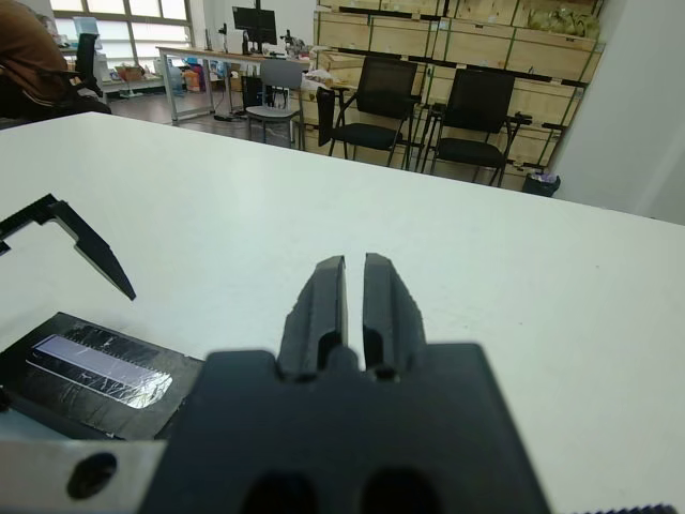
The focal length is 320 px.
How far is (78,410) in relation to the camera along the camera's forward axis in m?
0.16

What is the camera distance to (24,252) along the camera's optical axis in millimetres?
297

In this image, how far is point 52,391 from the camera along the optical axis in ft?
0.55

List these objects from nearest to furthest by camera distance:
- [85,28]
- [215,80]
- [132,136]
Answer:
[132,136]
[85,28]
[215,80]

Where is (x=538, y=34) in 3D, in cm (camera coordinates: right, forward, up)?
(127.4, 214.1, 164.7)

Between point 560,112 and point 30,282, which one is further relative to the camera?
point 560,112

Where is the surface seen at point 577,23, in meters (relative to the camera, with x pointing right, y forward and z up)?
(1.571, 2.157, 1.765)

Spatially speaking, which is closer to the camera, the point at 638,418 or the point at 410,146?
the point at 638,418

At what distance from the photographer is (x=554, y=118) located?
7.484 feet

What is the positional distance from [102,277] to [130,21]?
217.32 inches

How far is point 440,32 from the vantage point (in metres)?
2.36

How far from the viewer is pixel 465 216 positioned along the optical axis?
48.3cm

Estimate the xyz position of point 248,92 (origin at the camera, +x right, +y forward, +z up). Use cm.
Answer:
(-127.2, 386.3, 222.0)

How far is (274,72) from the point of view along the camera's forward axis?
8.814 feet

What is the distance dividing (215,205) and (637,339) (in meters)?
0.50

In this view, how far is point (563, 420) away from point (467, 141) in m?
2.55

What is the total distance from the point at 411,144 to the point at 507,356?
2579mm

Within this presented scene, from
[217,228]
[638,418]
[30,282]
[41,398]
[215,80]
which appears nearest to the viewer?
[41,398]

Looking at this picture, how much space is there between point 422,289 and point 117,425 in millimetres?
253

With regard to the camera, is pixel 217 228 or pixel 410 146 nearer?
pixel 217 228

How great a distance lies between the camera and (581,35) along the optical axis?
7.101 ft

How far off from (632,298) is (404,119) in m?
2.42

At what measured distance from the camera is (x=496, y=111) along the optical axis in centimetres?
224.1
